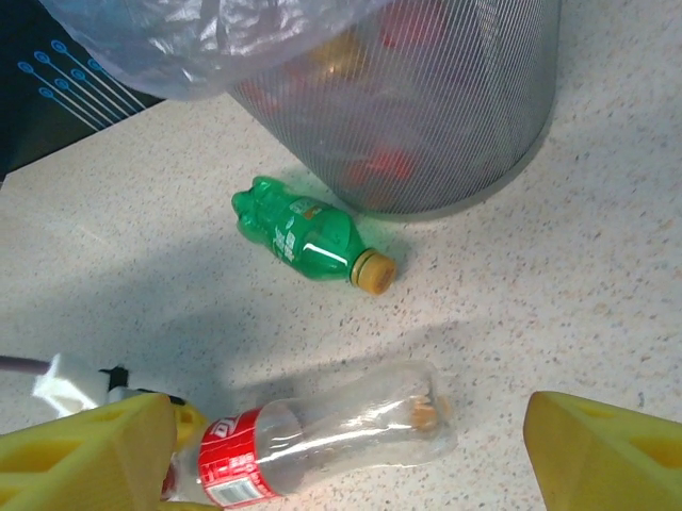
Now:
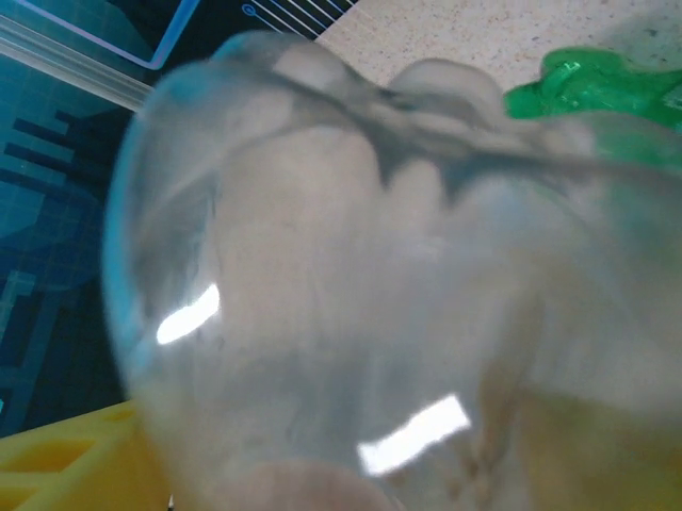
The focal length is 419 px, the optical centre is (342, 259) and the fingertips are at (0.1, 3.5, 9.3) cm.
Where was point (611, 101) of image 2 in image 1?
[279, 204]
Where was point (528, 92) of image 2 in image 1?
[246, 194]
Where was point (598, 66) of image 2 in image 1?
[276, 187]
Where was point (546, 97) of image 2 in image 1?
[255, 197]
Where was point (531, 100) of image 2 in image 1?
[247, 198]
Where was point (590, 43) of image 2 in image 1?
[276, 176]
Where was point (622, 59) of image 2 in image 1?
[286, 186]
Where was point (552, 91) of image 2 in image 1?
[258, 194]
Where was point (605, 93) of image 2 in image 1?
[276, 199]
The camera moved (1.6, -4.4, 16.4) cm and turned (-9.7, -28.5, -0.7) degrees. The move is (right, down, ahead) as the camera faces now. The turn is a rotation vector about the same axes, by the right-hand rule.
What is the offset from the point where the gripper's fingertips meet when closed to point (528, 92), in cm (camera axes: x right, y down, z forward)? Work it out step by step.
In image 1: (246, 194)
Lens distortion: small
Without the rotation = (246, 194) rotated by (9.7, 28.5, 0.7) degrees = (461, 116)
Shift in x = 461 - 528 = -67 px
Pixels from centre = 461 - 342 = 119 px
Depth = (focal length * move right - pixels from centre * move ahead) / shift = (419 * 1.6 - 119 * 16.4) / (-67) = (670.4 - 1951.6) / (-67) = -1281.2 / (-67) = 19.1 cm
Right of the camera = (x - centre x) * depth / focal length = (528 - 342) * 19.1 / 419 = 8.5 cm
Down from the camera = (y - centre y) * depth / focal length = (92 - 259) * 19.1 / 419 = -7.6 cm
Offset = (right, down, depth) - fingertips = (8.5, -7.6, 19.1) - (0.1, 3.5, 9.3) = (8.4, -11.1, 9.8) cm
Is that point where the fingertips would close? no
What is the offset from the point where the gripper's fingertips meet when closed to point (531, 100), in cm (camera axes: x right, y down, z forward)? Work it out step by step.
In image 1: (247, 198)
Lens distortion: small
Without the rotation = (247, 198) rotated by (9.7, 28.5, 0.7) degrees = (462, 120)
Shift in x = 462 - 531 = -69 px
Pixels from centre = 462 - 342 = 120 px
Depth = (focal length * move right - pixels from centre * move ahead) / shift = (419 * 1.6 - 120 * 16.4) / (-69) = (670.4 - 1968) / (-69) = -1297.6 / (-69) = 18.8 cm
Right of the camera = (x - centre x) * depth / focal length = (531 - 342) * 18.8 / 419 = 8.5 cm
Down from the camera = (y - centre y) * depth / focal length = (100 - 259) * 18.8 / 419 = -7.1 cm
Offset = (right, down, depth) - fingertips = (8.5, -7.1, 18.8) - (0.1, 3.5, 9.3) = (8.4, -10.6, 9.5) cm
Is that point where the fingertips would close? no
